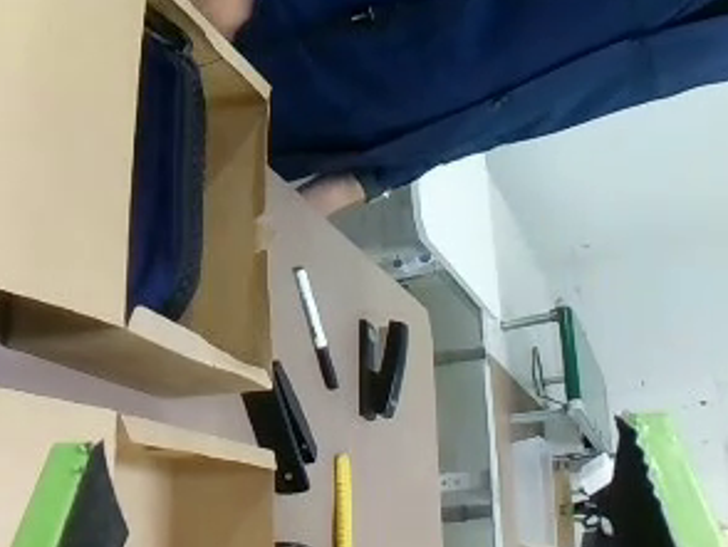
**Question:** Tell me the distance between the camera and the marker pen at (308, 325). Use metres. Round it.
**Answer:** approximately 0.9 m

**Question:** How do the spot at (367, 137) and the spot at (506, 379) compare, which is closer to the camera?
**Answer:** the spot at (367, 137)

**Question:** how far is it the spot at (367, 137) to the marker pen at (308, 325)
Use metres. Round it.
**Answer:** approximately 0.2 m

